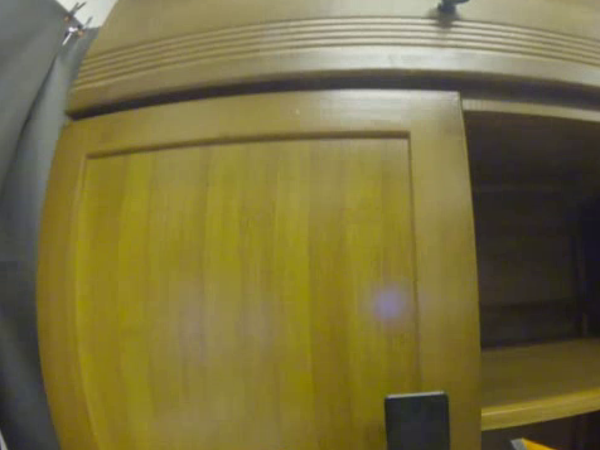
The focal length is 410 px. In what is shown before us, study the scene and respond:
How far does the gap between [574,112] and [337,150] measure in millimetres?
187

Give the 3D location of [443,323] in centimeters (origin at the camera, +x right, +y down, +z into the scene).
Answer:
(8.0, 6.4, 21.2)

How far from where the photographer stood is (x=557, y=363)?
0.333m

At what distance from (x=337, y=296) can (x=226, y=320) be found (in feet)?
0.221

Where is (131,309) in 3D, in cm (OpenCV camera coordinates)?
(-11.0, 5.7, 23.8)

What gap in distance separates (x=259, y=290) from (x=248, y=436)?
103 millimetres

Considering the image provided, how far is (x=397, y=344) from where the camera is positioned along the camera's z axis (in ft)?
0.701

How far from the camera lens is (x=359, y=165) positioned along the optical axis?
23.8cm

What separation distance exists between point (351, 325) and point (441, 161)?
4.91 inches

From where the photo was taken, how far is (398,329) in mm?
216

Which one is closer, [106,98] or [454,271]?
[454,271]

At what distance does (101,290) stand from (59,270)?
0.041m

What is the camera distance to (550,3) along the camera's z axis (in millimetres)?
261

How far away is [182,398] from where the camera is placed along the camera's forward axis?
8.80 inches

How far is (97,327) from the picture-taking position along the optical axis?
9.39 inches

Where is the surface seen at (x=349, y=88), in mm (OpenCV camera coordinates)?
(30, -108, 265)

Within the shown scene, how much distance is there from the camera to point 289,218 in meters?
0.233

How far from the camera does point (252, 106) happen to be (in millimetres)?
254

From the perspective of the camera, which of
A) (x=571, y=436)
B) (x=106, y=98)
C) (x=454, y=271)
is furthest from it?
(x=571, y=436)

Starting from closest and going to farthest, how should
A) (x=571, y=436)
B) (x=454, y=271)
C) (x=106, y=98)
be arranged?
(x=454, y=271) < (x=106, y=98) < (x=571, y=436)

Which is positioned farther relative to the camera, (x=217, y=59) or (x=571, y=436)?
(x=571, y=436)

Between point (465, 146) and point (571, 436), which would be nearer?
point (465, 146)
